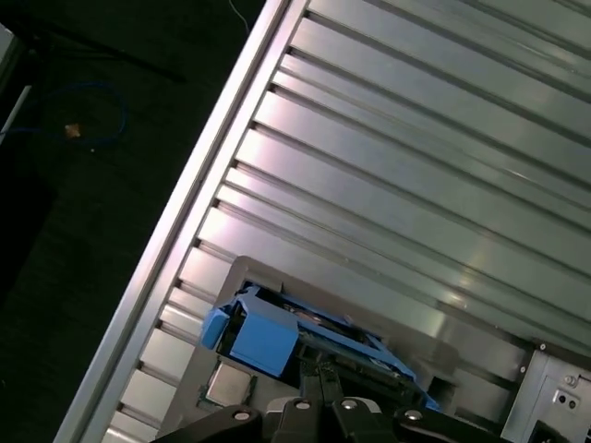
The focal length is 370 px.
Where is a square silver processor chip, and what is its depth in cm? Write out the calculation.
Position in the image: (231, 382)
Edges: (212, 379), (246, 394)
Span in the image = sqrt((246 - 212)**2 + (394 - 379)**2) = 37 px
Physical span ~ 3.2 cm
Distance from the camera = focal length * physical span / span in the image = 370 * 3.2 / 37 = 32.0 cm
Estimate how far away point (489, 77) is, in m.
0.340
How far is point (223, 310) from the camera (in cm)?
17.6
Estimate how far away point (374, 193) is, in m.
0.334
